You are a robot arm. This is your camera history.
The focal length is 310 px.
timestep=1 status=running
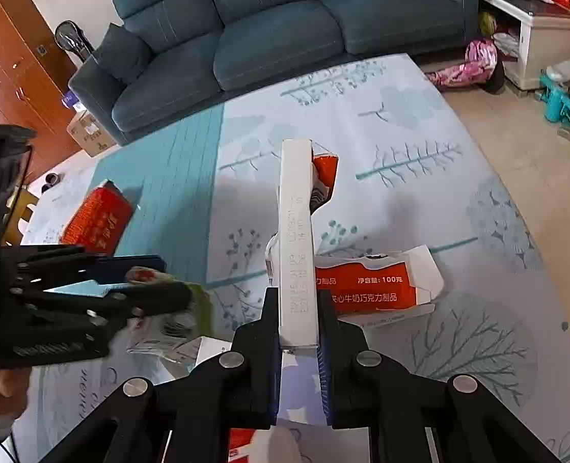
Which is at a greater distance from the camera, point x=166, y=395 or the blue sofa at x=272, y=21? the blue sofa at x=272, y=21
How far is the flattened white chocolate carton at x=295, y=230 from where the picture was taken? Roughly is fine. approximately 12 cm
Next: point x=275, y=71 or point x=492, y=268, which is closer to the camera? point x=492, y=268
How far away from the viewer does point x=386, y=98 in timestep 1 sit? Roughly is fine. approximately 29 cm
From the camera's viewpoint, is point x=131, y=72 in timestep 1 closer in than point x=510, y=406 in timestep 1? no
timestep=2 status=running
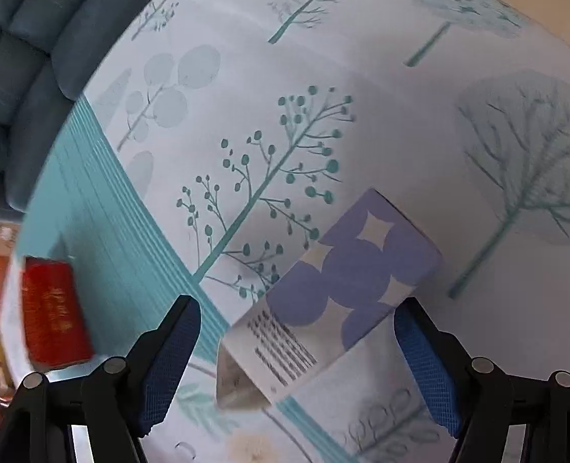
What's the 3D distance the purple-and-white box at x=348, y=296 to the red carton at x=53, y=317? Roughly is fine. approximately 23 cm
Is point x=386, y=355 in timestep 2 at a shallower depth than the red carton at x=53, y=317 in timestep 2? yes
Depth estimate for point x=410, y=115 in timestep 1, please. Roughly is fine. approximately 27 cm
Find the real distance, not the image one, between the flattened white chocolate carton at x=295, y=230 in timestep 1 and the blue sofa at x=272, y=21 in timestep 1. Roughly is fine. approximately 153 cm
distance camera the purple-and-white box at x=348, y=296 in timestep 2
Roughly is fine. approximately 10 cm
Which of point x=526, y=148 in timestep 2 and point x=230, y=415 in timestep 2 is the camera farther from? point x=230, y=415 in timestep 2
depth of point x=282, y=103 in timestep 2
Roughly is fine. approximately 16 cm
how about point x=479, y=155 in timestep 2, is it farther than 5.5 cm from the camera yes
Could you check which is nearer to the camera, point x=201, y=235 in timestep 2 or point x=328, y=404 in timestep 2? point x=328, y=404 in timestep 2
